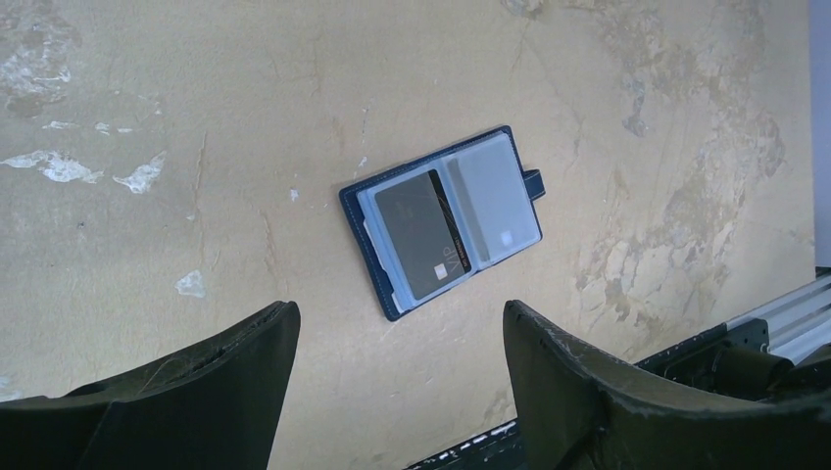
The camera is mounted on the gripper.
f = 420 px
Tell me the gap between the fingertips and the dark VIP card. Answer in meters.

0.168

